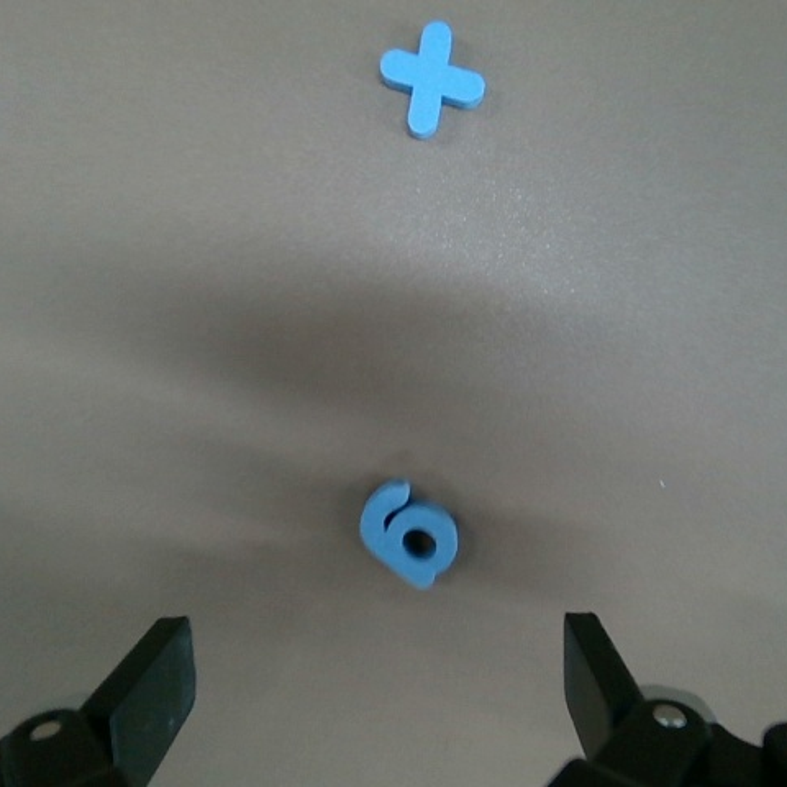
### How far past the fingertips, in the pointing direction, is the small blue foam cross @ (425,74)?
~0.03 metres

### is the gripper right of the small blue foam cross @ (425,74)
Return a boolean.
false

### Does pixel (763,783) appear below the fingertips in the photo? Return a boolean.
true

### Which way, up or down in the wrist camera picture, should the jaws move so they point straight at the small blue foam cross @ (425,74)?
up

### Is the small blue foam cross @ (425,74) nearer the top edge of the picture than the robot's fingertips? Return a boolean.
true

